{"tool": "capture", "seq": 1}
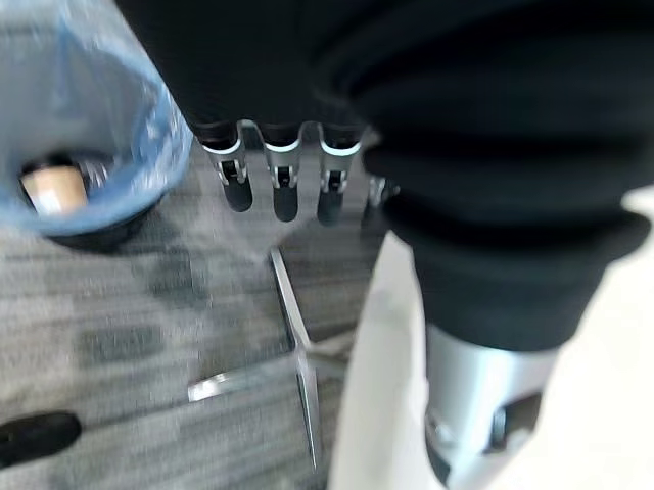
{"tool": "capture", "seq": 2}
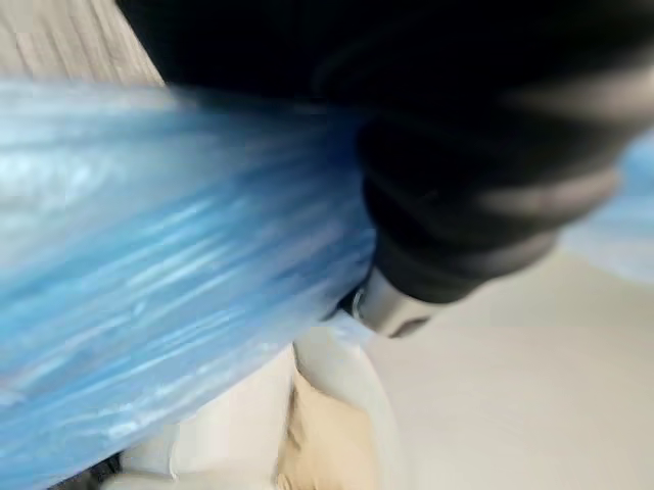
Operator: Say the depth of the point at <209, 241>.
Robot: 8.2 centimetres.
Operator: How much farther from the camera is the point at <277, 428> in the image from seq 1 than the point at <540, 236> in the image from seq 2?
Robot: 56.4 centimetres.
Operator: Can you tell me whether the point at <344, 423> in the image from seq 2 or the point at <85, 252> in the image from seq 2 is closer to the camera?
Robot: The point at <85, 252> in the image from seq 2.
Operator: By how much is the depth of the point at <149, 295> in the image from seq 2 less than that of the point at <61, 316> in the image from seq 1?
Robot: 40.3 centimetres.
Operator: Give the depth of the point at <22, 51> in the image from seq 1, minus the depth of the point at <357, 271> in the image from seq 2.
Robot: 19.4 centimetres.
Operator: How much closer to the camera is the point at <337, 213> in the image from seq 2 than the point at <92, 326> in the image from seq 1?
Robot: 41.0 centimetres.
